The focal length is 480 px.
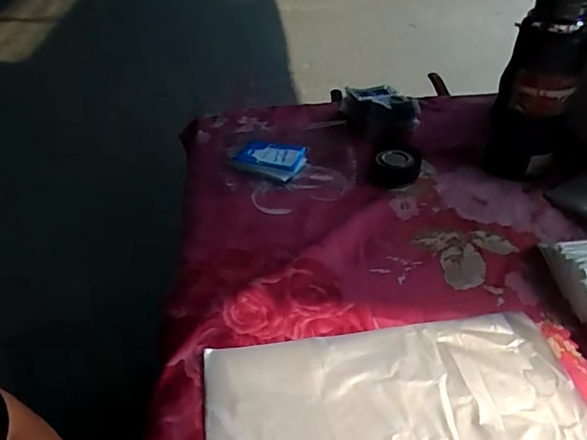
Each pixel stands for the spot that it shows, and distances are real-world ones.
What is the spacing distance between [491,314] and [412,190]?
198mm

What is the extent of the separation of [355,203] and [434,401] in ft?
0.856

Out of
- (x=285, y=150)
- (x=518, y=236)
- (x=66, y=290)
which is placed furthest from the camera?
(x=66, y=290)

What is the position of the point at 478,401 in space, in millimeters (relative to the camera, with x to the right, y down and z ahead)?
(153, 150, 400)

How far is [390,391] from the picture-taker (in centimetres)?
40.9

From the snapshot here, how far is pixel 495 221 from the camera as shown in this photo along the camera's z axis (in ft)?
1.865

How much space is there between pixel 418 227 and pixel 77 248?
2.551 feet

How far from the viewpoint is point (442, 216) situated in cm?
57.9

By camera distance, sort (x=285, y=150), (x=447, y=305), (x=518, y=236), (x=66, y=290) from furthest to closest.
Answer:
(x=66, y=290), (x=285, y=150), (x=518, y=236), (x=447, y=305)

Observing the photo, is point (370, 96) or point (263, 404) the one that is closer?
point (263, 404)

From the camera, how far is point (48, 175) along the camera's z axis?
1358mm

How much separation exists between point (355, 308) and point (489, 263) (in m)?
0.161

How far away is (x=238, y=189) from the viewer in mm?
638

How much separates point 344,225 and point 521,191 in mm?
239

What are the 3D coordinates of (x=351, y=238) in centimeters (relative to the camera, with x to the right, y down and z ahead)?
(6.6, 2.1, 54.7)

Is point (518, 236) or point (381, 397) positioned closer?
point (381, 397)

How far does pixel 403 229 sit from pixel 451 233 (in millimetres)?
55

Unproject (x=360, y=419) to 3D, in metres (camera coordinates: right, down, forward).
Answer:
(0.054, 0.161, 0.390)

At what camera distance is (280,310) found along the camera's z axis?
479mm

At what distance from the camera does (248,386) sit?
414mm

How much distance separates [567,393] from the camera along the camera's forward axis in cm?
40.1

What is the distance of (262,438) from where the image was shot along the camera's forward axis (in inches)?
14.90

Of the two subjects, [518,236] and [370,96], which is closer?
[518,236]
